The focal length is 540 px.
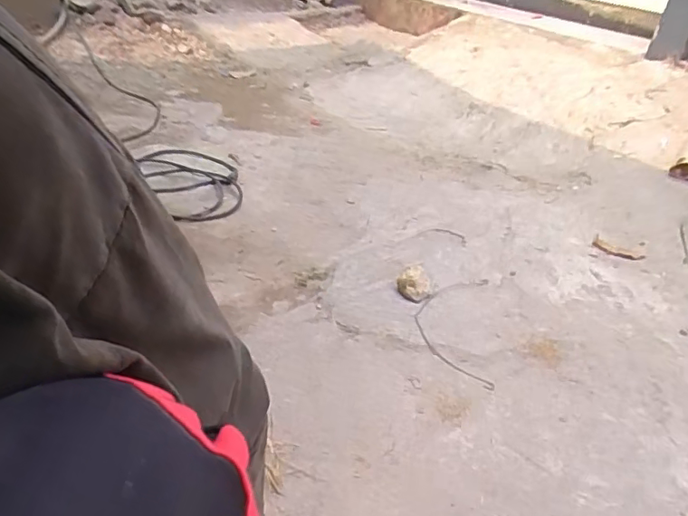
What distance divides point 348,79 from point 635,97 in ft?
3.737

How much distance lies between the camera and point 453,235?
48.38 inches

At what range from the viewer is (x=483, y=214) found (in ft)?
4.397

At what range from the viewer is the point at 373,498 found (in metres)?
0.654

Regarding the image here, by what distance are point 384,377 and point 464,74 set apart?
182.0cm

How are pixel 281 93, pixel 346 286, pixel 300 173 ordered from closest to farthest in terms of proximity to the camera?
1. pixel 346 286
2. pixel 300 173
3. pixel 281 93

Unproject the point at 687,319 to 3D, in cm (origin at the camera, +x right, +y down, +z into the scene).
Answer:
(68.9, 12.3, 108.0)

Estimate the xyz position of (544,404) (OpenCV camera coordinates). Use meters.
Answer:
(0.303, 0.221, 0.815)

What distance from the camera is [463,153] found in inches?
68.15

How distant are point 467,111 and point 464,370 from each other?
144.3cm

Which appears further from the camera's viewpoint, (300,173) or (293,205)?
(300,173)

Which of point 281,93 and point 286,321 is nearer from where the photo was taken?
point 286,321

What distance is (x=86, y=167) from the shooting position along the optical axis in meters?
0.204

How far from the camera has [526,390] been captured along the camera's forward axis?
836 mm

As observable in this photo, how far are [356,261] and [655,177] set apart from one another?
1040 mm

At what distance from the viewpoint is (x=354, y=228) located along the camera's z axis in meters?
1.271

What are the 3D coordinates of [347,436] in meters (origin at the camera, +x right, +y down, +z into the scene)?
(0.004, 0.240, 0.722)

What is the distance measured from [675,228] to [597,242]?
22.3cm

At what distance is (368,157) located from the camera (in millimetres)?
1604

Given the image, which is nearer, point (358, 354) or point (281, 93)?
point (358, 354)

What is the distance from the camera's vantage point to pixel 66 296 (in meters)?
0.213

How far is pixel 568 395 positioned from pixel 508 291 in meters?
0.266

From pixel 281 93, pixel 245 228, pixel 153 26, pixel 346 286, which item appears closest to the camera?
pixel 346 286
